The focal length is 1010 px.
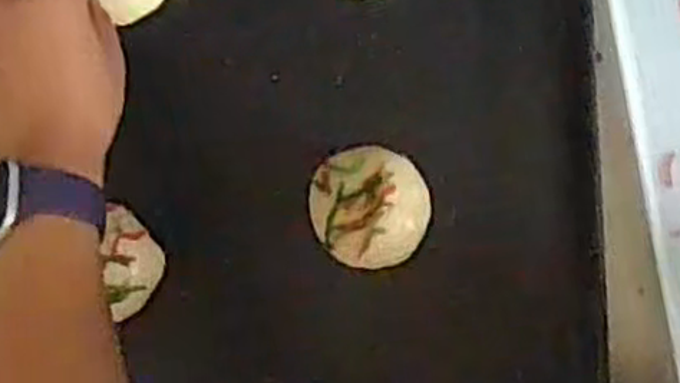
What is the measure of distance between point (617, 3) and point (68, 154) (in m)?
0.306

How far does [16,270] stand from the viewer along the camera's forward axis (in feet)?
1.455

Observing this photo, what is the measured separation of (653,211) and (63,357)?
1.029 feet

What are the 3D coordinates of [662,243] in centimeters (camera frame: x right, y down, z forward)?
(17.6, 2.8, 54.7)

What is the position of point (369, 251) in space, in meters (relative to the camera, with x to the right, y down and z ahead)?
(0.016, 0.033, 0.556)

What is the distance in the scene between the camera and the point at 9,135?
49.6 centimetres

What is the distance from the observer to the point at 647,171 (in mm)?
551

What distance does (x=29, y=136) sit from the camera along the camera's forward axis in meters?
0.494

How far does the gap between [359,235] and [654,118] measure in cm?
17.9

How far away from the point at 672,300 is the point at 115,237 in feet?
1.012

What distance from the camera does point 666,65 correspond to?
22.12 inches

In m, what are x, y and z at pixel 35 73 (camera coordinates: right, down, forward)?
(-0.148, -0.058, 0.502)

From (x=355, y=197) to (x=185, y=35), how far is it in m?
0.151

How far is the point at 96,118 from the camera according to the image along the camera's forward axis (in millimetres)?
510

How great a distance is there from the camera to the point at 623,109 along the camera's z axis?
0.546 m

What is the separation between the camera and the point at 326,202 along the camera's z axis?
56.5 cm

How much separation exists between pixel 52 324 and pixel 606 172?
301mm

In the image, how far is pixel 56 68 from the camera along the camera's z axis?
0.505 metres
